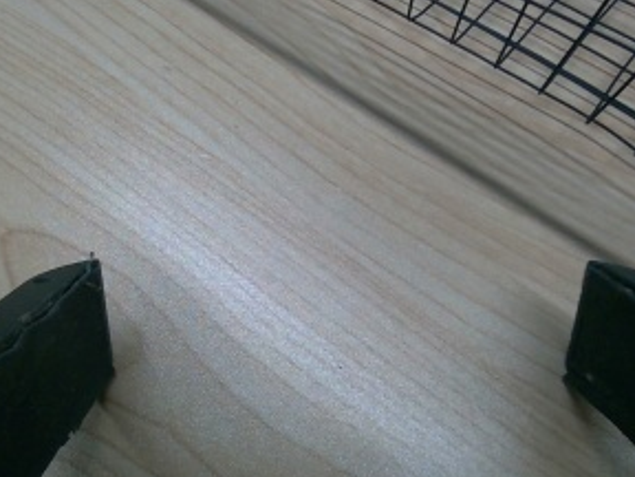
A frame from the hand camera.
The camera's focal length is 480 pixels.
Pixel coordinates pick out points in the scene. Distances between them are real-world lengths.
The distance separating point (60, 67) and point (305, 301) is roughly 3.8 in.
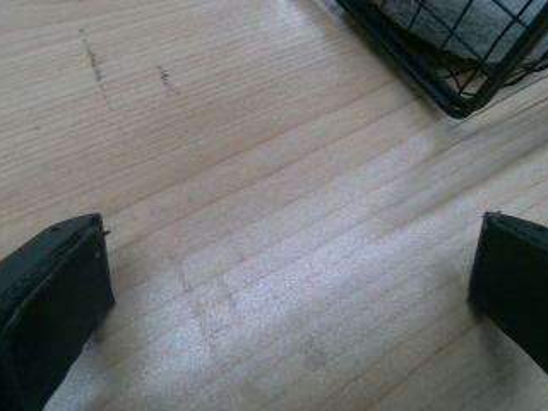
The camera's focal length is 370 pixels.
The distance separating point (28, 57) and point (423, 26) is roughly 5.6 in.
